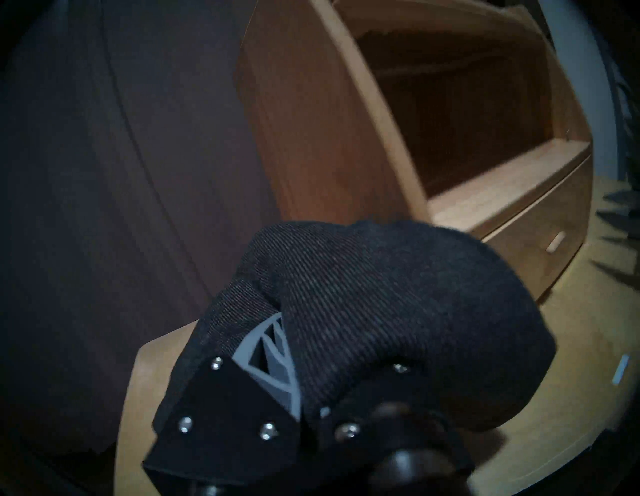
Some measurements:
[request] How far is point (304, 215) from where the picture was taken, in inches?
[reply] ~12.9 in
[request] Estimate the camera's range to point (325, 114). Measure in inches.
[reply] ~7.0 in
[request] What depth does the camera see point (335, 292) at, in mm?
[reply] ~84 mm
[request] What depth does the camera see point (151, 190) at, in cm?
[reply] ~78.9 cm
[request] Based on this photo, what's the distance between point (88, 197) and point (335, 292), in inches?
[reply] ~39.9 in
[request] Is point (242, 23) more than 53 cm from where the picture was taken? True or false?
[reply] true
